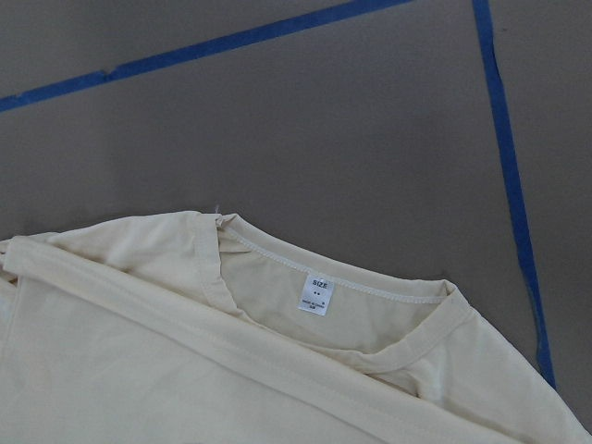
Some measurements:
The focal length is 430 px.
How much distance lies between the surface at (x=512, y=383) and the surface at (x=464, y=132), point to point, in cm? 17.0
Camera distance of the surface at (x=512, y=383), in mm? 284
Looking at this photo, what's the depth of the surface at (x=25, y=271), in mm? 327
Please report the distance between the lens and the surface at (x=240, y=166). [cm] 30.4
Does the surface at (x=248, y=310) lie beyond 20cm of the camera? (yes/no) yes
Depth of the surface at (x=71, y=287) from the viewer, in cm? 32.3
